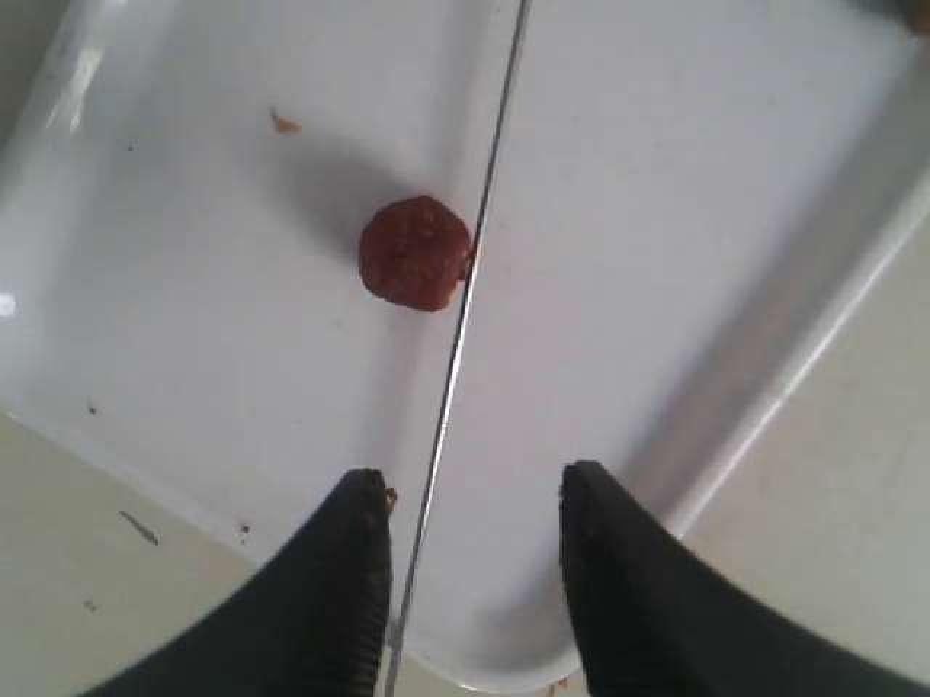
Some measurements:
(1) Is the tray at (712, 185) left or right of the robot hand?
Solution: Right.
(2) Estimate the left/right move needed to align the gripper with the metal skewer.
Solution: Left: 0.3 cm.
(3) Measured only along the gripper's pointing direction, how far away from the fingertips is the metal skewer?
Solution: 7.1 cm.
